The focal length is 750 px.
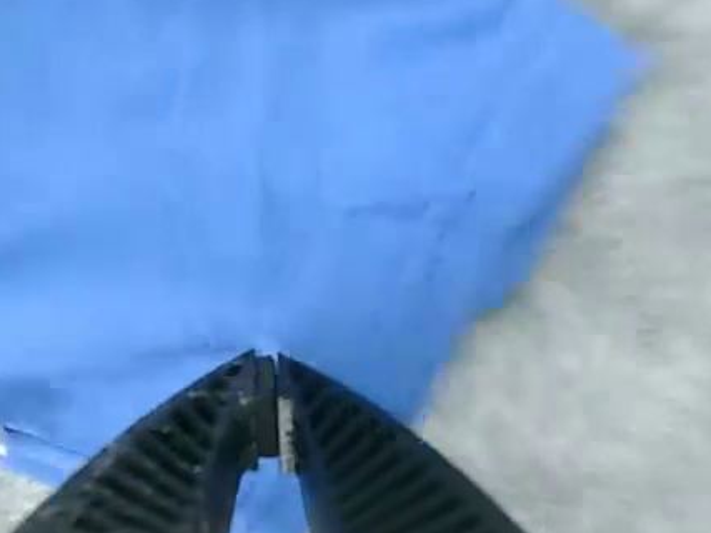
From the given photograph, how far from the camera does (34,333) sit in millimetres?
159

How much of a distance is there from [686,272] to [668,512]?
67 millimetres

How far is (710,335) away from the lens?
177 millimetres

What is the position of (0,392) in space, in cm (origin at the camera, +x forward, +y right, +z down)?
(16.4, -7.8, 2.8)

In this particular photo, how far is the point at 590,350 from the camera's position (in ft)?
0.585

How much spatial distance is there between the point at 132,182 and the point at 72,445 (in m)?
0.061

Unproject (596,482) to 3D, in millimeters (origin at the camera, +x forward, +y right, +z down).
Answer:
(193, 61, 54)

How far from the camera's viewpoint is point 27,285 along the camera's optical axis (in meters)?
0.156

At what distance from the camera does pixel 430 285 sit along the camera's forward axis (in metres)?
0.158

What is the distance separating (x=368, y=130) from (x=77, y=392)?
3.33 inches

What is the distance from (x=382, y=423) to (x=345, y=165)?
5.9cm

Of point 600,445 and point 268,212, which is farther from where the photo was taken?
point 600,445

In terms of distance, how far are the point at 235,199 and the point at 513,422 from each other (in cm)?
8.8

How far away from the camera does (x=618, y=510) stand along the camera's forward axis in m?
0.196

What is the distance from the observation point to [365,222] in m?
0.153

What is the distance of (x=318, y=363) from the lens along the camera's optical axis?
0.161 metres

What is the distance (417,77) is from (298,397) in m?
0.066

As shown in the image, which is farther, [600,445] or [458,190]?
[600,445]

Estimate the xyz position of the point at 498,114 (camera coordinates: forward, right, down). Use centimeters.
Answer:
(14.7, 2.8, -2.9)

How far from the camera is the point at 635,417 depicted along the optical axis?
18.5cm
